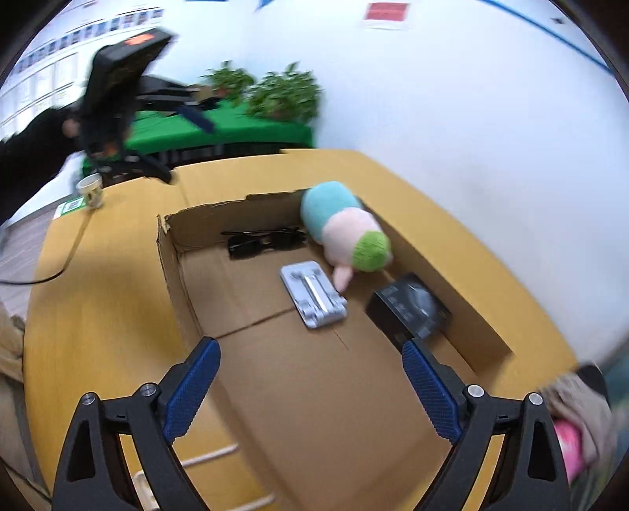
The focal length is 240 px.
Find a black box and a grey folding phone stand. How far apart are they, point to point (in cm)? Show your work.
Black box: pixel (409, 311), depth ~ 30.4 cm
Grey folding phone stand: pixel (314, 294), depth ~ 31.9 cm
Offset in the image plane ~ 13.0 cm
Depth offset = 31.9 - 30.4 = 1.5 cm
Distance = sqrt(offset in the image plane**2 + depth offset**2) = sqrt(13.0**2 + 1.5**2) = 13.1 cm
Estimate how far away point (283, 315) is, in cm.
31.4
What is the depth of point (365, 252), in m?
0.316
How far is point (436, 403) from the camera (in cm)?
7.4
